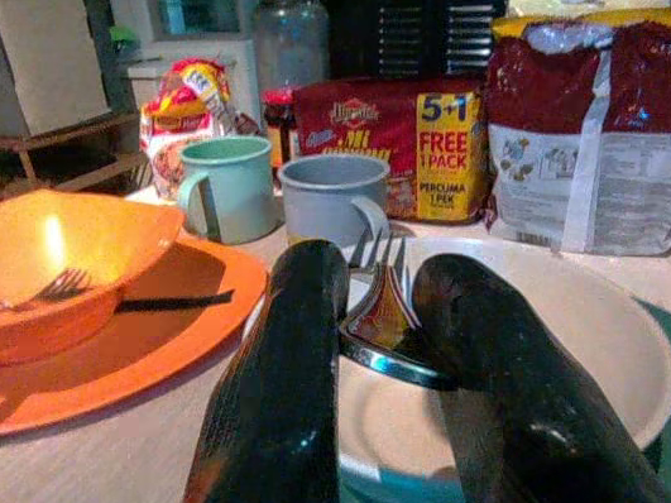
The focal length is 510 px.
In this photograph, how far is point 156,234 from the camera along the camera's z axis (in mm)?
339

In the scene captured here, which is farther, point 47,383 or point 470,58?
point 470,58

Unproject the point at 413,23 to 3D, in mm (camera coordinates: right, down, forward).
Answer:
(92, -267, 586)

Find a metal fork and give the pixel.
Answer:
[374, 255]

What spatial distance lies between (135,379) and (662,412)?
9.48 inches

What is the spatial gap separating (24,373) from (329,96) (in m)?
0.320

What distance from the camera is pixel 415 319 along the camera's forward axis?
0.325 feet

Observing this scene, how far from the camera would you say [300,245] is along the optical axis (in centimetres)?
9.5

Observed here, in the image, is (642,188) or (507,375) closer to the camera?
(507,375)

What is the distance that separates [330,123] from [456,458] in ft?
1.364

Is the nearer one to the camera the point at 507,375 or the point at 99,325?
the point at 507,375

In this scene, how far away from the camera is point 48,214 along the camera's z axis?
0.386 m

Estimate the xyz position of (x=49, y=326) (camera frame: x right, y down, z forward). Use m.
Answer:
(-0.152, 0.040, 0.275)

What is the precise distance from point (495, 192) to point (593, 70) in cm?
11.6

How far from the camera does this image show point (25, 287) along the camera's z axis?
0.362 m

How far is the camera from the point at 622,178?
0.365m

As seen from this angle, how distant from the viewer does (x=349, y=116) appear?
0.455 metres

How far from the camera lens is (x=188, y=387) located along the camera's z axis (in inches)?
11.09
